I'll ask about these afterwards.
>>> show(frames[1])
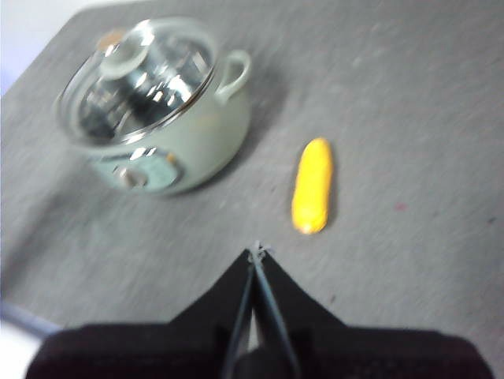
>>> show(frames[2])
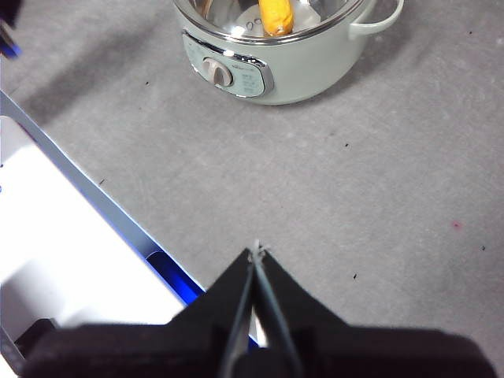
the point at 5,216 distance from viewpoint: 18.6 inches.
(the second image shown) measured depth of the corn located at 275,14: 16.8 inches.
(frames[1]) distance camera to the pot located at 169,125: 16.1 inches.
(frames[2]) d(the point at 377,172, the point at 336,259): 4.8 inches.
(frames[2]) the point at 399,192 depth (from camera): 17.0 inches.
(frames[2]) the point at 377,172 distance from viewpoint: 17.5 inches.
